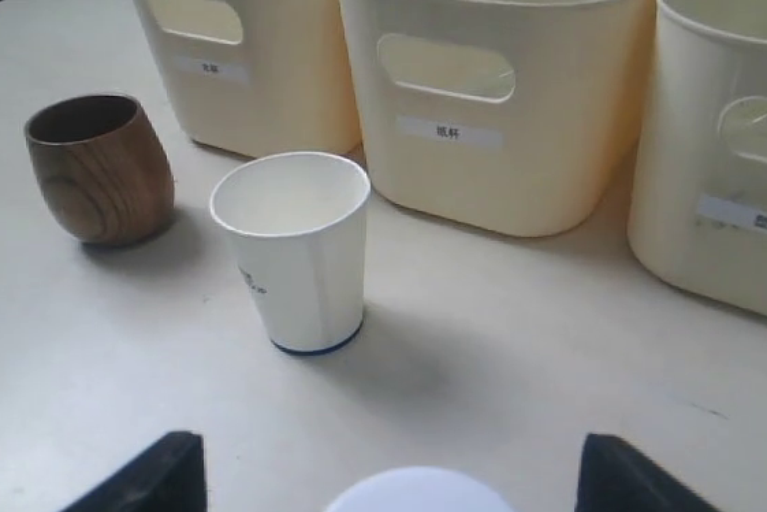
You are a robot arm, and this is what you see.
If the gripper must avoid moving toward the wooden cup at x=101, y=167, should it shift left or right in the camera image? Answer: right
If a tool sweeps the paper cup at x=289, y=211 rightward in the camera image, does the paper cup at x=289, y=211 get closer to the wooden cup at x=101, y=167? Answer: no
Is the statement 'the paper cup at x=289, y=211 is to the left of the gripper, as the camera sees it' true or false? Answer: true
